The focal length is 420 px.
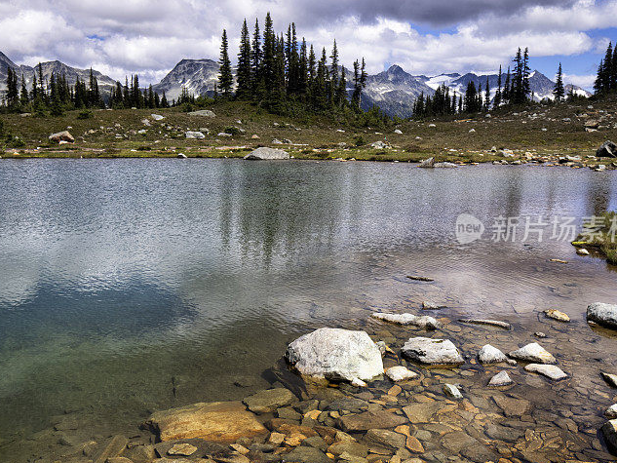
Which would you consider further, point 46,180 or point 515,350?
point 46,180

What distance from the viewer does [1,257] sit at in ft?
48.8

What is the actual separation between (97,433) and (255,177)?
35.4 metres

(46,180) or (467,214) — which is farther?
(46,180)

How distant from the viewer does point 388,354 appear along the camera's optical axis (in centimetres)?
940

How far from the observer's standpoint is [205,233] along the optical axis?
19.4 m

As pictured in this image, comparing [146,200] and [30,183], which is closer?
[146,200]

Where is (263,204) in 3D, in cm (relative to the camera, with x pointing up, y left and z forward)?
(179, 297, 2754)

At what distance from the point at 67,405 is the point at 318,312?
6255mm

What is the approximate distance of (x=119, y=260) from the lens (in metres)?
14.9

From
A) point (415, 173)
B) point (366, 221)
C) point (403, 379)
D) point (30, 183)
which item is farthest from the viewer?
point (415, 173)

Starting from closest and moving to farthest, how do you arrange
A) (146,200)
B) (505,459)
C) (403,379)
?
(505,459) → (403,379) → (146,200)

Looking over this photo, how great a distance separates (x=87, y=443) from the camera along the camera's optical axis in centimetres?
644

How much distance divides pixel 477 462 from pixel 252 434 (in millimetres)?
3397

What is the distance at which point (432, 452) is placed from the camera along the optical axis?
6.60 meters

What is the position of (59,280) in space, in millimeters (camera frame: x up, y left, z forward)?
(-1554, 7924, 12980)

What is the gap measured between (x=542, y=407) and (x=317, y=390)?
398 centimetres

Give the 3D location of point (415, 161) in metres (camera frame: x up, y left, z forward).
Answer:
(9.93, -15.05, 60.71)

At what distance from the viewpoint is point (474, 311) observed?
11.9 m

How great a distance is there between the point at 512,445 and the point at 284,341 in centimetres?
488

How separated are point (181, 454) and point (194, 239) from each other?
12759 millimetres

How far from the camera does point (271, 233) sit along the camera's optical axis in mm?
20021

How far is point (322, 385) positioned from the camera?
824cm
